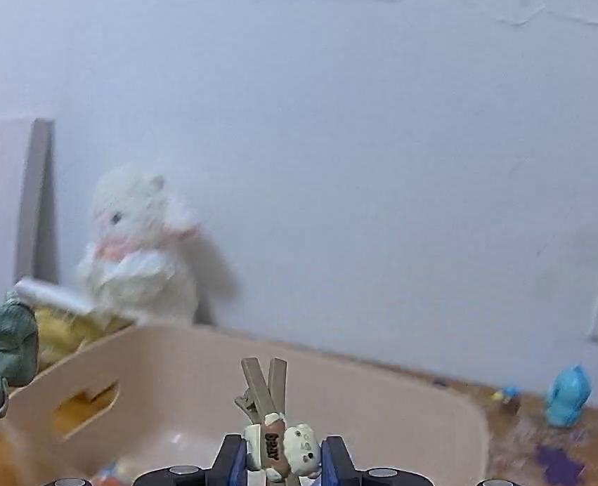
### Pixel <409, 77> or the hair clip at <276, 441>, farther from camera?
pixel <409, 77>

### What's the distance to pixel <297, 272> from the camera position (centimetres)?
Close to 67.0 cm.

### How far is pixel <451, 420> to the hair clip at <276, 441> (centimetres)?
I get 26.6 cm.

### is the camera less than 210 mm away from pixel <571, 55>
No

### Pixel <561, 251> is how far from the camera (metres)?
0.561 m.

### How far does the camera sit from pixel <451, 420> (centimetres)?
Looks like 35.5 cm.

